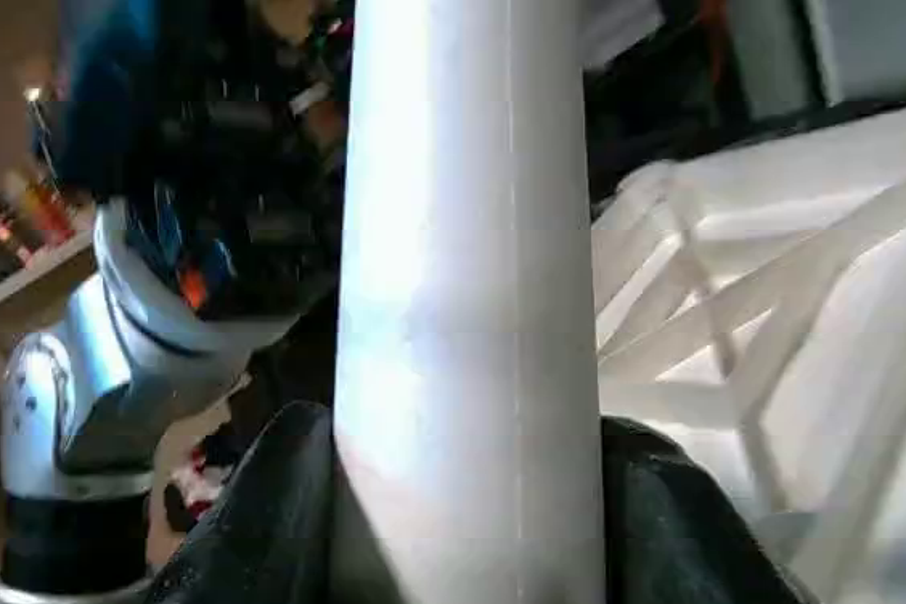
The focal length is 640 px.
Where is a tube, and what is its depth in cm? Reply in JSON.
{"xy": [466, 585], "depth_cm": 7.9}
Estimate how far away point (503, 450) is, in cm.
8.3
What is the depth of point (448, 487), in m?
0.082
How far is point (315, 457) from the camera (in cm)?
8.7
